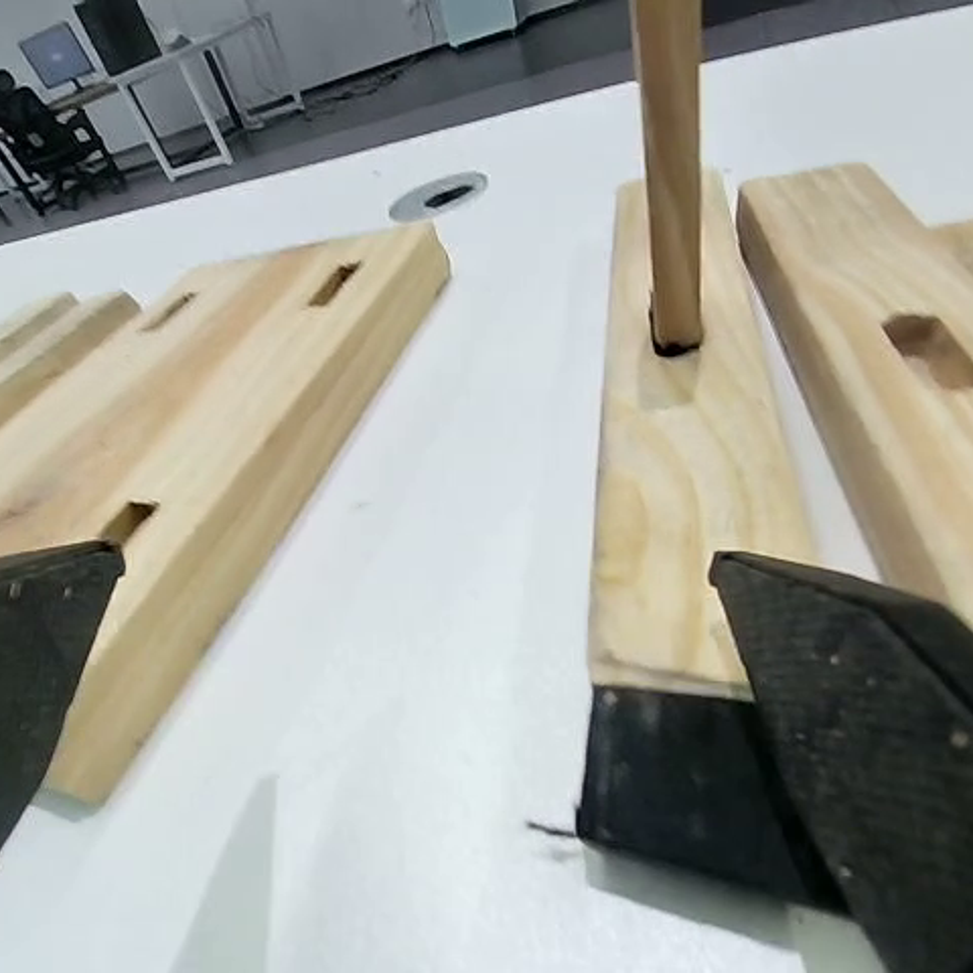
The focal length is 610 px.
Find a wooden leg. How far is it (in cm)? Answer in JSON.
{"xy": [680, 315], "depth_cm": 14.7}
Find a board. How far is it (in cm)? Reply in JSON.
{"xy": [941, 414], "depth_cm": 11.6}
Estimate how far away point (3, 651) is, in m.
0.071
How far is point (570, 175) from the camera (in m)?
0.305
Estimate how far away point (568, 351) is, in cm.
19.5
